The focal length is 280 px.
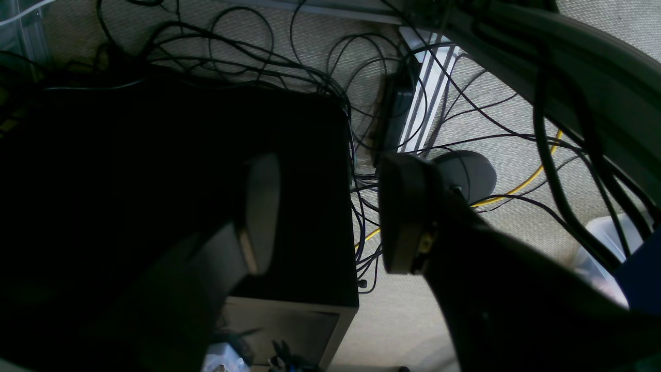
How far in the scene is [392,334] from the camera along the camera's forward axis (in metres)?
1.217

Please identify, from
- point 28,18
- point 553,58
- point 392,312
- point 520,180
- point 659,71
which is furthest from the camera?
point 392,312

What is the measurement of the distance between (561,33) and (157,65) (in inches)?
27.23

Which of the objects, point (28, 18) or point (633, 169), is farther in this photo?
point (28, 18)

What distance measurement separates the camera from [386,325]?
46.35 inches

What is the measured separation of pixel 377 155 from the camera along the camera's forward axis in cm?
69.2

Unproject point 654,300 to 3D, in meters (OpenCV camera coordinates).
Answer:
(0.161, 0.057, 0.138)

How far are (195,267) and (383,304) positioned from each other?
112.7 cm

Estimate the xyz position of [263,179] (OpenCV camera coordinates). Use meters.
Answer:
(-0.025, -0.003, 0.099)

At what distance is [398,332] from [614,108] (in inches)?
48.81

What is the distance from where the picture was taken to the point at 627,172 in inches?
6.91

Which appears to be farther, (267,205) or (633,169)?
(633,169)

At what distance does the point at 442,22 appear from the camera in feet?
1.504

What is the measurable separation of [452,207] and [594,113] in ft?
0.655

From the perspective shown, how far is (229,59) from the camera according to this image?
58.9cm

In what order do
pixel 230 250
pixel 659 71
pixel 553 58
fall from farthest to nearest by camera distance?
pixel 553 58 → pixel 659 71 → pixel 230 250

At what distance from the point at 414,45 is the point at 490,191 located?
487 millimetres

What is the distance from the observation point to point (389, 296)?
1053 millimetres

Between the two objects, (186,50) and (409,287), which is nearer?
(186,50)

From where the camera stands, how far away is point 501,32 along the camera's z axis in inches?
11.08

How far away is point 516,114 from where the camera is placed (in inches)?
26.60

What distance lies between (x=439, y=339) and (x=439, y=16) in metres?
1.258

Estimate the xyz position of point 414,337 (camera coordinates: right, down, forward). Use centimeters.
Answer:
(34.6, 65.2, 122.9)
